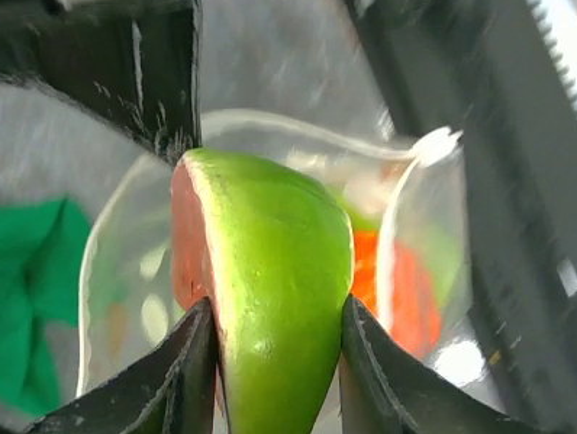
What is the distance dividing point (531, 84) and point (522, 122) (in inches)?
1.11

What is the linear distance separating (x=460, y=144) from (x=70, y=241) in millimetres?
346

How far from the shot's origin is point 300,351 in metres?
0.126

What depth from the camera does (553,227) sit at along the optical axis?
42.3 centimetres

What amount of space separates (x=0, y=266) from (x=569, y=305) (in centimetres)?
45.1

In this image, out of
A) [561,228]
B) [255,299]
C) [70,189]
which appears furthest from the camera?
[70,189]

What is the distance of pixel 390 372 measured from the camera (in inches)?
3.67

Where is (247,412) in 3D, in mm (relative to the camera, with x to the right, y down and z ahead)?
(-9, 43, 124)

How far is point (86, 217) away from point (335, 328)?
1.429ft

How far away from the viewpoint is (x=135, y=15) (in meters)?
0.196

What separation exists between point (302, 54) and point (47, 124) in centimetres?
24.8

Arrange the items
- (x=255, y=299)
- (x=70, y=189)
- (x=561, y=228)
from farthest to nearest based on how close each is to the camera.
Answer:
1. (x=70, y=189)
2. (x=561, y=228)
3. (x=255, y=299)

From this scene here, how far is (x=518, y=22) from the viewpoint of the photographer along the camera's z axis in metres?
0.426

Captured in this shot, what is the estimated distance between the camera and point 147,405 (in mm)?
79

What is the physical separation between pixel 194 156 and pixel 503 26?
348mm

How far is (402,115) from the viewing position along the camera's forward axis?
0.451 m

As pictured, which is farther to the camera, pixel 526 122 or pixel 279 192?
pixel 526 122

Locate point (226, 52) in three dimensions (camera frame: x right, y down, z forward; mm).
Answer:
(-52, -138, 486)

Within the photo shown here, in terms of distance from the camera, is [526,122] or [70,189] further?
[70,189]

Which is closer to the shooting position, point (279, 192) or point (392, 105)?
point (279, 192)

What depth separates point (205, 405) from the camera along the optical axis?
11.4 cm

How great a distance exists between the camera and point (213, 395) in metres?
0.127

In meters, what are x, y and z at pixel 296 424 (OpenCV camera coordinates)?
(0.002, 0.047, 0.128)
